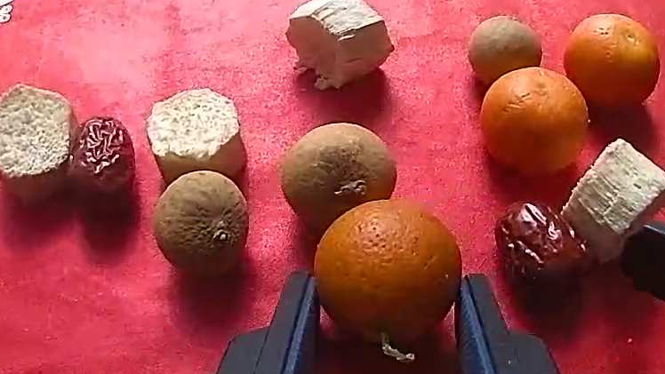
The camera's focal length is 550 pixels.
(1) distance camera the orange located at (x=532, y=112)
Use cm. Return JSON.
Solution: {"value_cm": 15}
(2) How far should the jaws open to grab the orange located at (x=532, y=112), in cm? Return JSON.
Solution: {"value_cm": 3}
